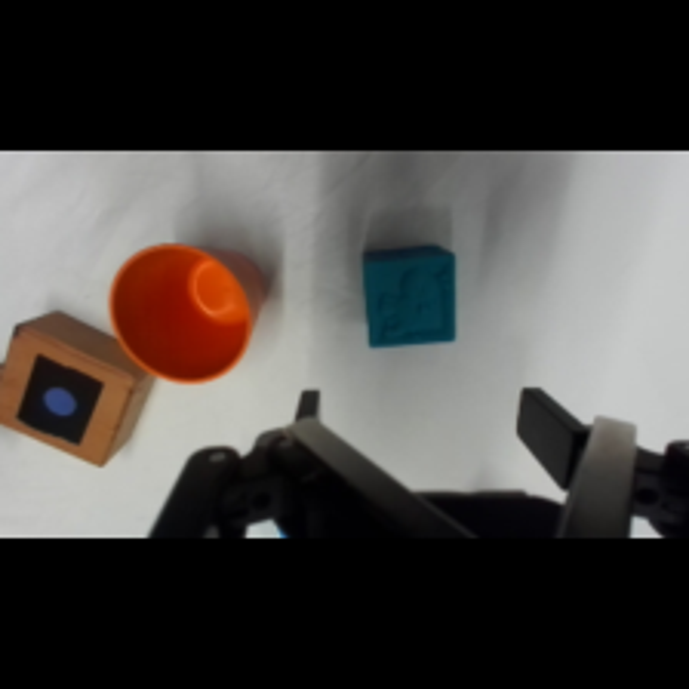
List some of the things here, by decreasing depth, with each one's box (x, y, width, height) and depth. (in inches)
orange cup: [111, 243, 154, 141]; 10.5 in
wooden block: [0, 314, 154, 154]; 10.5 in
teal cube block: [363, 246, 92, 102]; 9.0 in

